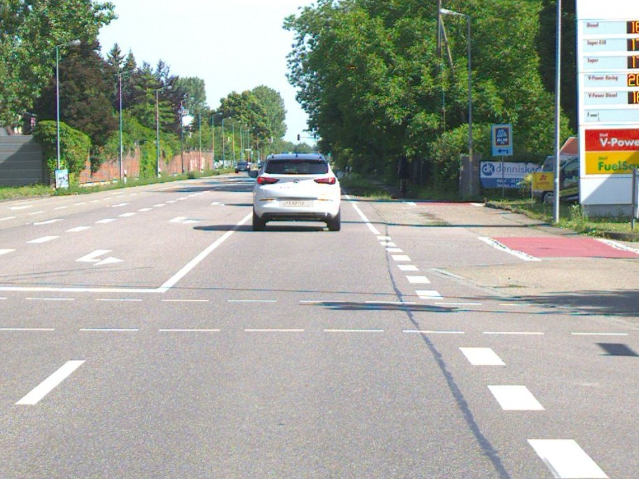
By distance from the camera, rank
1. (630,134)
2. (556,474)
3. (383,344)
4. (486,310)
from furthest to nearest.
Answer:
(630,134) → (486,310) → (383,344) → (556,474)

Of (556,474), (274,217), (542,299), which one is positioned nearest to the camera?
(556,474)

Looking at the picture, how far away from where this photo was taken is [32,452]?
1130 centimetres

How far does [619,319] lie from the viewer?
21.2 m

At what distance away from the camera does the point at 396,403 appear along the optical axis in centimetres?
1378

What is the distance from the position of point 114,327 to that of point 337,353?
3.26 meters

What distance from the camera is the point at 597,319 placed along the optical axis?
21.3 m

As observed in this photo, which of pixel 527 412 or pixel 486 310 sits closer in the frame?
pixel 527 412

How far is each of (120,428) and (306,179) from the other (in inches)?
1271

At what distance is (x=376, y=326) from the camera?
19.8m

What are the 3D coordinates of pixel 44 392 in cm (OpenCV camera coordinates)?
(-177, 98, 1423)

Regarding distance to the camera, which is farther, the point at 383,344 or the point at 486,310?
the point at 486,310

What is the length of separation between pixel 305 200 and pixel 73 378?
29.7 m

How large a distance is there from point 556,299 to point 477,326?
4276mm

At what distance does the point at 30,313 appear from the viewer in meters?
21.1

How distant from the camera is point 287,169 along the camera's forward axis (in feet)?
147

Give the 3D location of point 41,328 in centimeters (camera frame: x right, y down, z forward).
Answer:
(-245, 77, 1948)

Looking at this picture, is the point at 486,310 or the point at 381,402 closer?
the point at 381,402

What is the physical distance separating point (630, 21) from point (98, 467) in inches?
1626

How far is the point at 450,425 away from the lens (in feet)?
41.6

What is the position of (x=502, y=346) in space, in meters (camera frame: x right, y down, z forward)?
(1.49, 0.87, 18.07)

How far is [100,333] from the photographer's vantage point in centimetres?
1891

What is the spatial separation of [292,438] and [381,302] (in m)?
11.3
